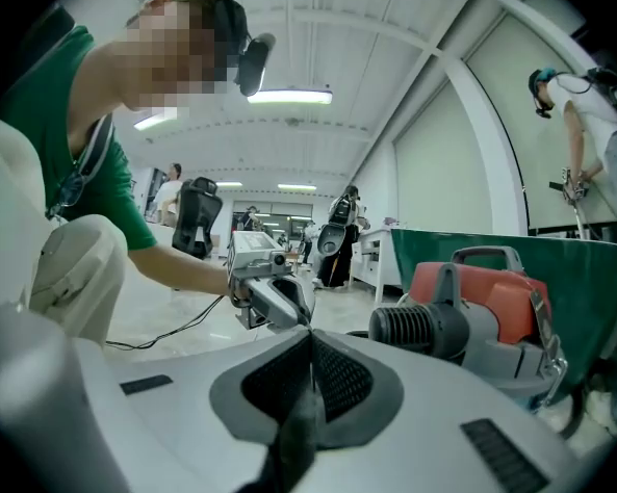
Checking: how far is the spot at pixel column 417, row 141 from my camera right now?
Approx. 1713 millimetres.

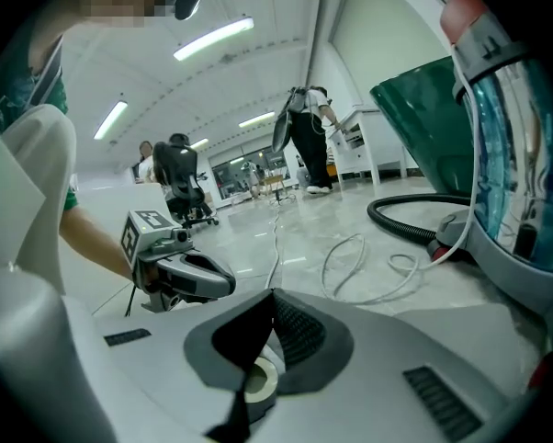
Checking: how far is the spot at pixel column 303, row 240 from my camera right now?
Approx. 520 millimetres.

